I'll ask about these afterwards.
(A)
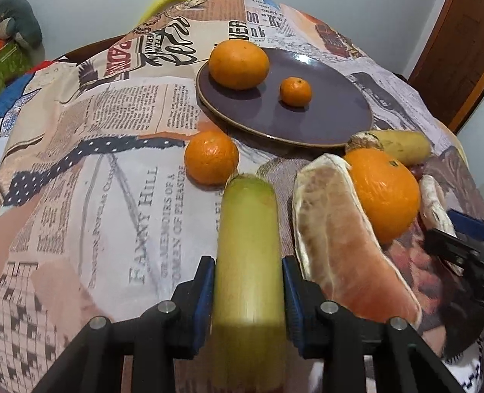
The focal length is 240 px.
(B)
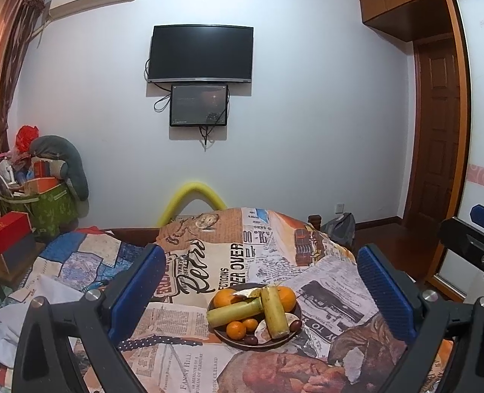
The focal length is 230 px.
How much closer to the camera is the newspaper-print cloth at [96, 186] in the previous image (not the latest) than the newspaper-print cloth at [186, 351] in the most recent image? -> 200 millimeters
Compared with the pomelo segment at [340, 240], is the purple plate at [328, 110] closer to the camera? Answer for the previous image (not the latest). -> no
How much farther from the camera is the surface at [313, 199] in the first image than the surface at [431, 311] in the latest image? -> 79 millimeters
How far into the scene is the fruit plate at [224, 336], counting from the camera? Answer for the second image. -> 382 millimeters
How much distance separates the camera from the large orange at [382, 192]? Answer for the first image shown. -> 113 millimeters
